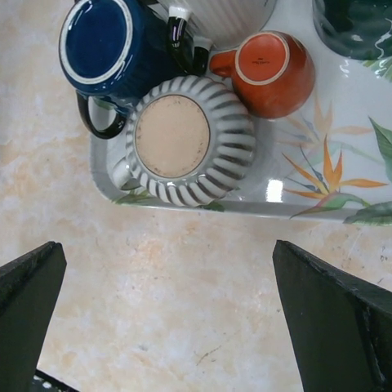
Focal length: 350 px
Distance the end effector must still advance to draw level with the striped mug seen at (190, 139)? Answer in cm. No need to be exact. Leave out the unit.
11
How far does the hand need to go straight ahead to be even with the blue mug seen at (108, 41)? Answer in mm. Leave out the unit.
181
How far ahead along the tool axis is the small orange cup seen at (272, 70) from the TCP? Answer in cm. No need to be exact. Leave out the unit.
15
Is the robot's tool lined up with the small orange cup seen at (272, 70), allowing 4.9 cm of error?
No.
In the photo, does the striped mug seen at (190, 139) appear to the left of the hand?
No.
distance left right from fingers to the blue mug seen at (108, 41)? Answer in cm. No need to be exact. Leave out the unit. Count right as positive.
-5
